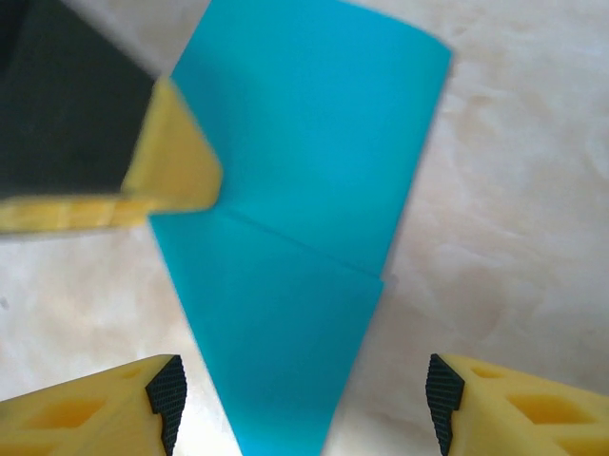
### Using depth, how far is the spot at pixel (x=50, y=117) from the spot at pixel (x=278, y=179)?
I get 77 millimeters.

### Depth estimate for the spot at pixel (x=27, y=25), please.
86 millimeters from the camera.

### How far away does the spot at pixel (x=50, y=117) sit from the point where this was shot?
Approximately 86 millimeters.

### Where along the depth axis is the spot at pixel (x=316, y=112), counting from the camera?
The spot at pixel (x=316, y=112) sits about 152 millimeters away.

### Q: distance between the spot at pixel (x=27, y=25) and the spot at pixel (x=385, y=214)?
I'd say 121 millimeters.

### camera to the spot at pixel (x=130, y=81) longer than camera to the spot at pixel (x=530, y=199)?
No

